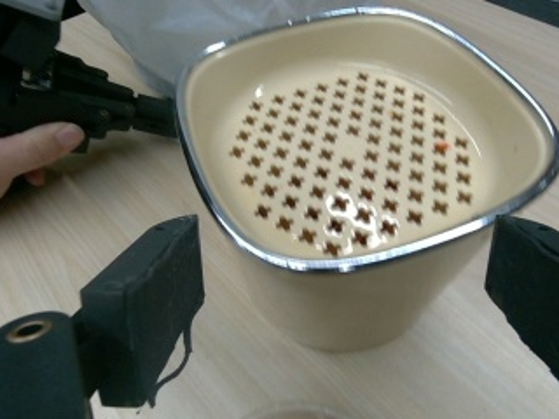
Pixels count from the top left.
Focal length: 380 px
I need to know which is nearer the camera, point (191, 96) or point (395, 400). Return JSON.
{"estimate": "point (191, 96)"}

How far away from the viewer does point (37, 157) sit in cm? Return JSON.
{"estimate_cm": 25.5}

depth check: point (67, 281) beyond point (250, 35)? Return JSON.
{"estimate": true}

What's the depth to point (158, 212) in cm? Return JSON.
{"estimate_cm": 29.4}

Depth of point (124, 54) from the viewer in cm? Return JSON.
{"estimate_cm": 41.9}

